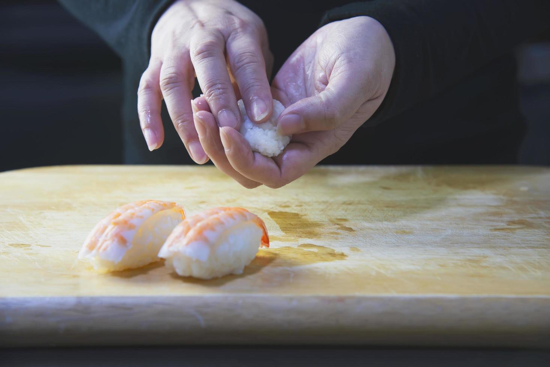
What is the true 3D distance from the ball of sushi rice at (264,132) to the shrimp nigiri sushi at (214,243)?
98 mm.

Who's closer to the camera, the ball of sushi rice at (264,132) or the white rice at (217,254)?
The white rice.

What's the depth to the white rice base of nigiri at (137,243)?
403 mm.

So how far away from us is the shrimp nigiri sushi at (214,243) in this picture?
390 mm.

quick q: pixel (238,267) under 800 mm from the cam?
Yep.

How far away does pixel (455,283) sit from the point where this was shot?
392 mm.

i need the depth for pixel (299,298)
376 mm.

